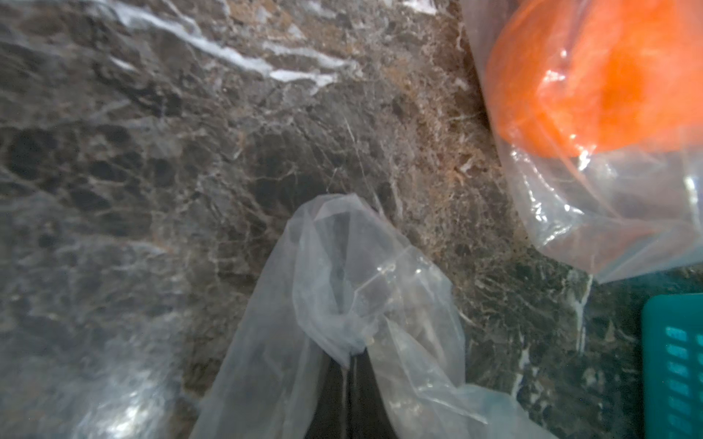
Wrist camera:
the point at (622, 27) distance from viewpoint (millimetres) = 82
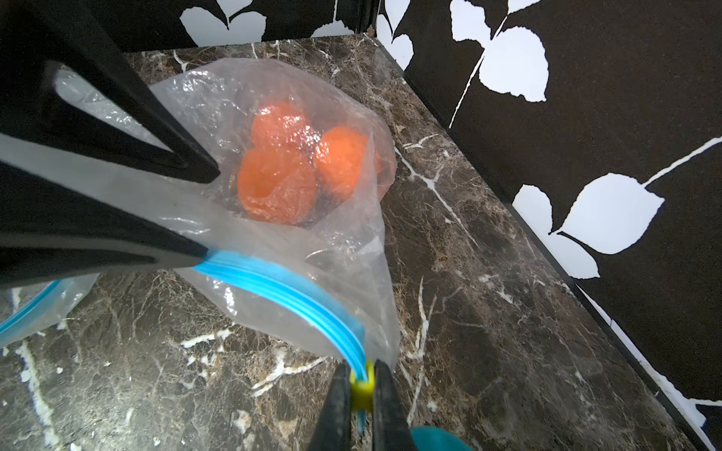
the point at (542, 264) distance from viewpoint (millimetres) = 319
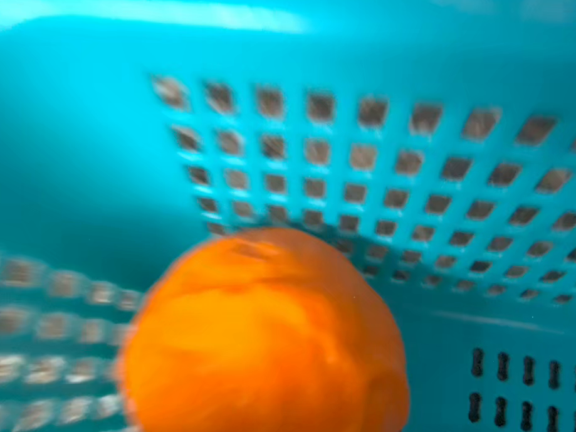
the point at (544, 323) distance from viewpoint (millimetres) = 154
